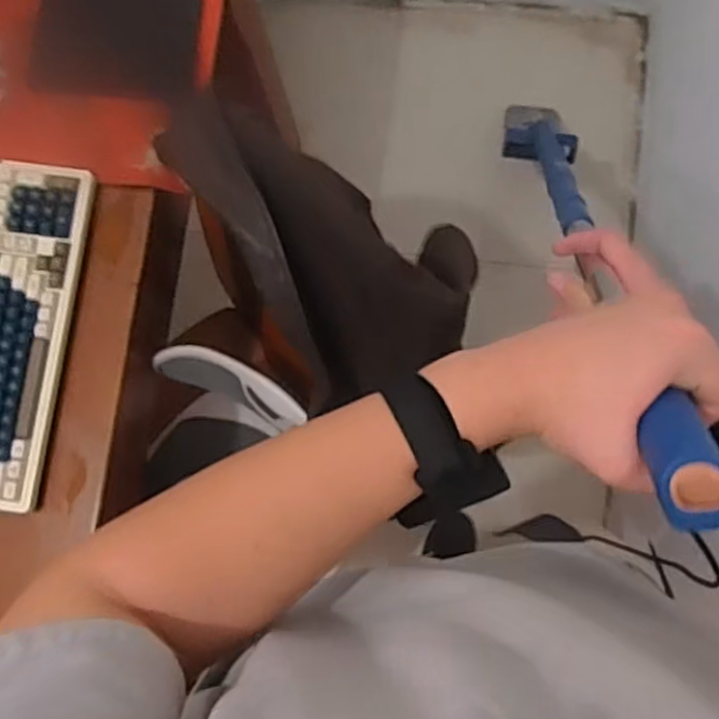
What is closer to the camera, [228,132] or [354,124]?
[228,132]

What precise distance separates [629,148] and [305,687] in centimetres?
170.4

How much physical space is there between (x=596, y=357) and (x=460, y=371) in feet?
0.228

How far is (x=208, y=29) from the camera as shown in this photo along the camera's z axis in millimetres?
975

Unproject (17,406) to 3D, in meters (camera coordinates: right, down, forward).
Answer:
(-0.398, 0.056, 0.852)

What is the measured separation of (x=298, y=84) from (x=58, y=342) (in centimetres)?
113.5

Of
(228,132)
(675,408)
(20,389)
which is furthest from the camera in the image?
(20,389)

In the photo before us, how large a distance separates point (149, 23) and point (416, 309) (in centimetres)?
59.5

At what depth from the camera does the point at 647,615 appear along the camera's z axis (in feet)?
1.314

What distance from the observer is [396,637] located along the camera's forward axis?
1.124ft

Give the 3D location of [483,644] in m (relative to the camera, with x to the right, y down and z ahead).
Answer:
(0.057, 0.131, 0.326)

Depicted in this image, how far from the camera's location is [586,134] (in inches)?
70.27

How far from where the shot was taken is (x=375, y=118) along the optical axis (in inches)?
72.10

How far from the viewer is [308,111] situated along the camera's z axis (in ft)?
5.905

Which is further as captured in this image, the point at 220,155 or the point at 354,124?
the point at 354,124

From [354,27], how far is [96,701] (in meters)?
1.847

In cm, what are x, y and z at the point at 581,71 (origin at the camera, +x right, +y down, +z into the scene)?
(53.9, -69.2, 180.8)

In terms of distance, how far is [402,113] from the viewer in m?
1.839

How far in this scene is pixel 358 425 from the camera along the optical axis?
374 mm

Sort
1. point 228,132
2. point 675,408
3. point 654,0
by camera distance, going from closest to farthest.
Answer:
point 675,408 → point 228,132 → point 654,0

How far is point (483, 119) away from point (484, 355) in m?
1.584

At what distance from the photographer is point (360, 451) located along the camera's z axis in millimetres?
368

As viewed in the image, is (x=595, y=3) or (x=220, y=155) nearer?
(x=220, y=155)
